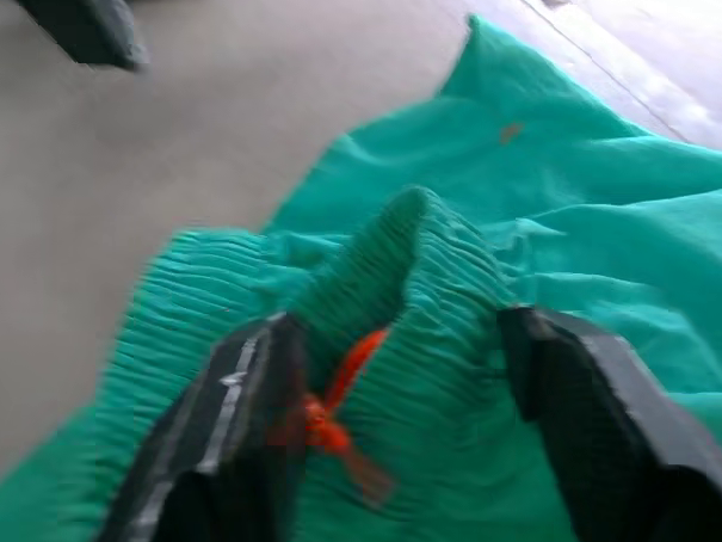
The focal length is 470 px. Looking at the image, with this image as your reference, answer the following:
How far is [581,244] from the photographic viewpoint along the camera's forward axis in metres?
0.132

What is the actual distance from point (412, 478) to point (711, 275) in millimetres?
90

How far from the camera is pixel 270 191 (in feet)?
0.600

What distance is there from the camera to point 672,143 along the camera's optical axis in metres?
0.148

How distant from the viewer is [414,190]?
0.114 m

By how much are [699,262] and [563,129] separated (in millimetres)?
67

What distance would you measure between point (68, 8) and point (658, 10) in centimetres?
24.1

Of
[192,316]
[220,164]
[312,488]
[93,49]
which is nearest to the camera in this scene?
[312,488]

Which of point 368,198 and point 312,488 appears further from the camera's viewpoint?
point 368,198

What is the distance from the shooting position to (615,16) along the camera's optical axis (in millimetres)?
213

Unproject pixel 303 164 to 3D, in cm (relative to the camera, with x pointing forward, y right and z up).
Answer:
(18.7, -2.3, 4.3)

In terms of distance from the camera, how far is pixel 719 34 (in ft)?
0.662

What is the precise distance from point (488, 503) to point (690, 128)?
0.561 ft

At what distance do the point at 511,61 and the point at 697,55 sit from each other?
0.313 ft

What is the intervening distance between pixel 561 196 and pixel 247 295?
0.102 metres

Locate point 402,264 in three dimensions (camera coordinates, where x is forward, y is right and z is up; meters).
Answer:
(0.106, 0.009, 0.001)

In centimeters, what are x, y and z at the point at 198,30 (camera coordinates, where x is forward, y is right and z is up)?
(23.1, -8.1, 12.0)

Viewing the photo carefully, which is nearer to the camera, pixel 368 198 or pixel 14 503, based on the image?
pixel 14 503

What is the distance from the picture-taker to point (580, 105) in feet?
0.528

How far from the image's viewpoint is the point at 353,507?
87mm

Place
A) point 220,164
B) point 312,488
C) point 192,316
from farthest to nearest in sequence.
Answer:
point 220,164 → point 192,316 → point 312,488

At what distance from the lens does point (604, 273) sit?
12.6 cm

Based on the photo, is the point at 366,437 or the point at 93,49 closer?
the point at 366,437
